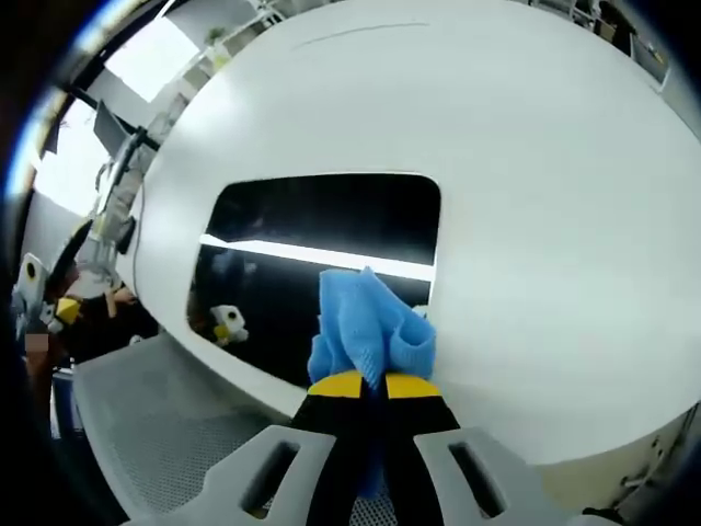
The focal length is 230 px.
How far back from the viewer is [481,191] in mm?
141

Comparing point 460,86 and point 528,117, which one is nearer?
point 528,117

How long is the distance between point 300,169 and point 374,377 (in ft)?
0.582

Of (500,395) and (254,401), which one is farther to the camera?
(254,401)

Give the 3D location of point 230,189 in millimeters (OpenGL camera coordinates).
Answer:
(-143, 86, -211)

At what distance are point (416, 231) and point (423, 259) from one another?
0.061 ft

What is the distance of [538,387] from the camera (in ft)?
0.336

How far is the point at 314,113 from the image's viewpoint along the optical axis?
20.9cm

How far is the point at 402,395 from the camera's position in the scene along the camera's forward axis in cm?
8.4

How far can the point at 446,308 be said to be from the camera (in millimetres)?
132

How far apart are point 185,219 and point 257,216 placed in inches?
5.98

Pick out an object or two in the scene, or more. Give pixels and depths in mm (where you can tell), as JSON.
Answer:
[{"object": "dark rectangular mirror", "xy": [330, 236]}, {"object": "grey mesh chair", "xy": [144, 421]}, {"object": "blue cleaning cloth", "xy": [367, 329], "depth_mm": 111}]

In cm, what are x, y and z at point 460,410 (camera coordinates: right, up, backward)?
(6.1, -8.8, -11.5)

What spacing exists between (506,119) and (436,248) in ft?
0.492

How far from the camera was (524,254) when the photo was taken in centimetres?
12.5

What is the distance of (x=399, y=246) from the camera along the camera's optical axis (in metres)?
0.145

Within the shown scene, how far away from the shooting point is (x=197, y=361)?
0.589 ft
